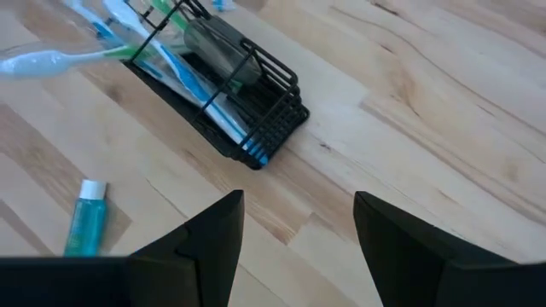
hey, could you tell me where the small teal tube is compared to the gripper's fingertips? i'd like x, y, z in cm, with the camera's axes being x forward, y left, z up.
[17.9, 21.2, -7.8]
